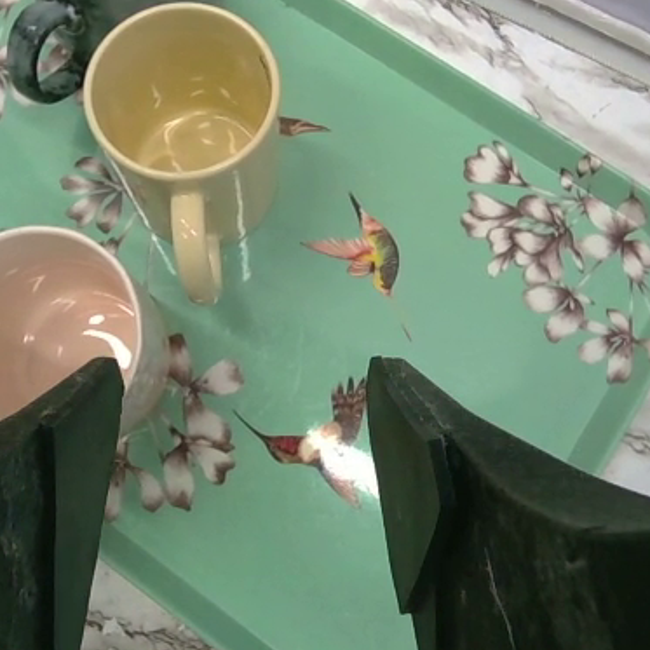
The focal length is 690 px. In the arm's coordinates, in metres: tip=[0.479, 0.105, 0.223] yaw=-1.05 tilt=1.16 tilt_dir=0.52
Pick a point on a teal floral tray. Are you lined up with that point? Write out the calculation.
Teal floral tray: at (534, 283)
Going straight down, the gripper lands at: (255, 432)
Offset right in the picture ~ 0.147 m
Offset up in the picture ~ 0.075 m
Picture right, in the arm's axes = (cos(yaw), sin(yaw)) = (cos(-1.05), sin(-1.05)) = (0.498, -0.867)
Picture up, in the arm's axes = (-sin(yaw), cos(yaw)) = (0.867, 0.498)
Move = offset right * picture right + offset up * picture up = 0.147 * (0.498, -0.867) + 0.075 * (0.867, 0.498) = (0.138, -0.090) m
Target = tip + move = (0.479, 0.105) + (0.138, -0.090) = (0.617, 0.015) m
Length of the move = sqrt(0.138**2 + (-0.090)**2) = 0.165 m
Lined up (within 0.02 m)? 0.165 >= 0.02, so no
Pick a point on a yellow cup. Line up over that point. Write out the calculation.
Yellow cup: at (180, 91)
Going straight down, the gripper lands at: (255, 432)
Offset right in the picture ~ -0.037 m
Offset up in the picture ~ 0.167 m
Picture right, in the arm's axes = (cos(yaw), sin(yaw)) = (cos(-1.05), sin(-1.05)) = (0.498, -0.867)
Picture up, in the arm's axes = (-sin(yaw), cos(yaw)) = (0.867, 0.498)
Move = offset right * picture right + offset up * picture up = -0.037 * (0.498, -0.867) + 0.167 * (0.867, 0.498) = (0.126, 0.115) m
Target = tip + move = (0.479, 0.105) + (0.126, 0.115) = (0.605, 0.220) m
Length of the move = sqrt(0.126**2 + 0.115**2) = 0.171 m
Lined up before the move (within 0.02 m)? 0.171 >= 0.02, so no
